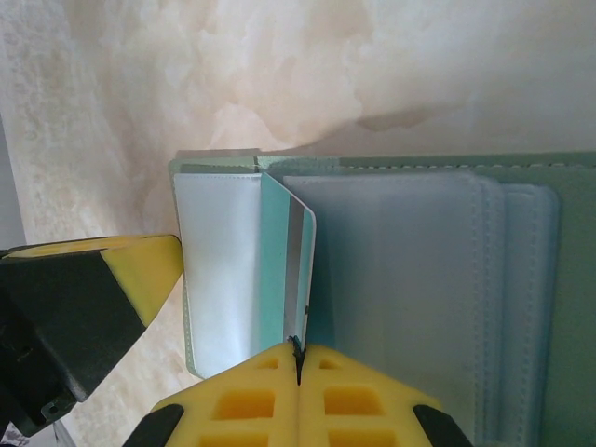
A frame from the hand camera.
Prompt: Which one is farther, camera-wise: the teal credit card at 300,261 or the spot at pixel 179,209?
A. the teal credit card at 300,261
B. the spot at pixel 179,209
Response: B. the spot at pixel 179,209

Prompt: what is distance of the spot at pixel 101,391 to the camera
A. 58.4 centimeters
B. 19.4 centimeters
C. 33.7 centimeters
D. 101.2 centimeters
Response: C. 33.7 centimeters

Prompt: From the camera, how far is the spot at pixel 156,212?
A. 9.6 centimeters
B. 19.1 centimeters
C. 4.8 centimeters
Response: B. 19.1 centimeters

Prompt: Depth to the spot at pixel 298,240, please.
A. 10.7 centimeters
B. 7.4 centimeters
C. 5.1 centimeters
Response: A. 10.7 centimeters

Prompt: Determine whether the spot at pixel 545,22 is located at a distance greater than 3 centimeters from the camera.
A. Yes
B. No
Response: A. Yes

